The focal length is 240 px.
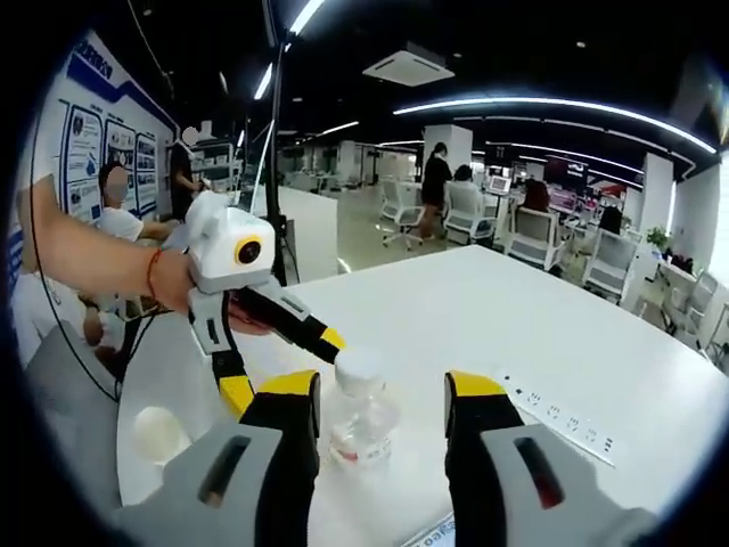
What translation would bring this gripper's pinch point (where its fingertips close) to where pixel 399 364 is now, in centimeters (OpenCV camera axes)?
(2.3, 10.1, 22.9)

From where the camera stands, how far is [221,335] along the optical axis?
5.92 inches

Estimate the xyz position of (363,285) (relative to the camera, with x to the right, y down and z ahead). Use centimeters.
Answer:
(-3.4, 5.1, 59.9)

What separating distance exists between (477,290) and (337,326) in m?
0.375

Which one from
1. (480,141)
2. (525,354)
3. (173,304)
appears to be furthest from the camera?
(480,141)

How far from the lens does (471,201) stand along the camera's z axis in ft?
8.639

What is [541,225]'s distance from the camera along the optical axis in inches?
68.37

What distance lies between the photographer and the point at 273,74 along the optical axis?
451mm

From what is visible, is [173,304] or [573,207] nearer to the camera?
[173,304]

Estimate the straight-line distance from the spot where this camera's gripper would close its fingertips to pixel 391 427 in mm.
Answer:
69

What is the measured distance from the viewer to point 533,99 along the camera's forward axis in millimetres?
2725

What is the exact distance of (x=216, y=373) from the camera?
0.411 ft

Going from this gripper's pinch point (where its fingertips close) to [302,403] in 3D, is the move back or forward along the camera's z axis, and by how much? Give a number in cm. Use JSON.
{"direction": "back", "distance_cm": 5.2}

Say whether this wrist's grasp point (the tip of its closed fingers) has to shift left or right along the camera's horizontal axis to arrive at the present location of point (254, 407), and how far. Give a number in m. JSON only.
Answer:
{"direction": "left", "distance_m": 0.056}

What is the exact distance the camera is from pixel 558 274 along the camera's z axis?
2378 millimetres

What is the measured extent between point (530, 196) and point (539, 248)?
489 mm

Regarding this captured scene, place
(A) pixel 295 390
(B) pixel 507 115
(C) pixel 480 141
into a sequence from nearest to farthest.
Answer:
1. (A) pixel 295 390
2. (B) pixel 507 115
3. (C) pixel 480 141

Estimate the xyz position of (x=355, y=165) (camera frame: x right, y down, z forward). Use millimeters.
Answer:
(-492, -2254, 5136)

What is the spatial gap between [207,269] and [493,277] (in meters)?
0.709

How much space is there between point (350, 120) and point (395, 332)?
5.492 m

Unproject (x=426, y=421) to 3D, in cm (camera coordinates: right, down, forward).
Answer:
(6.2, 19.9, 25.6)

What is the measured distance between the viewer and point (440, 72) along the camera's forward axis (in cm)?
236.2

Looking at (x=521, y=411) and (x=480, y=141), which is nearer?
(x=521, y=411)

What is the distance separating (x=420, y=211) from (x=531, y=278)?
8.683 ft

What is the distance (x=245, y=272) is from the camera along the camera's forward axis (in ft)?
0.614

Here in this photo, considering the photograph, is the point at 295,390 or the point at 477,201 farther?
the point at 477,201

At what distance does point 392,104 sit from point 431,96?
3.054 feet
